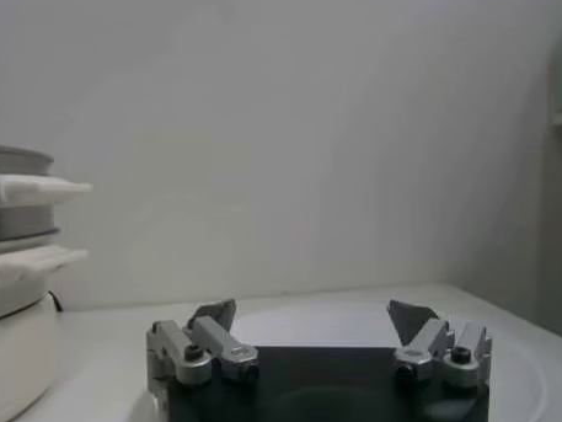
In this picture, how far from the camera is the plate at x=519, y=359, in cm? 32.8 cm
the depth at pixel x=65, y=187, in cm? 34.7 cm
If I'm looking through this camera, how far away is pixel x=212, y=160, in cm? 67.4 cm
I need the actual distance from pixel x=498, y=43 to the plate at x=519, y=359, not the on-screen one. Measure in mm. 589 mm
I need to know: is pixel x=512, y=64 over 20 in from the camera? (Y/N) Y
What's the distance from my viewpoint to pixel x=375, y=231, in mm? 697 mm
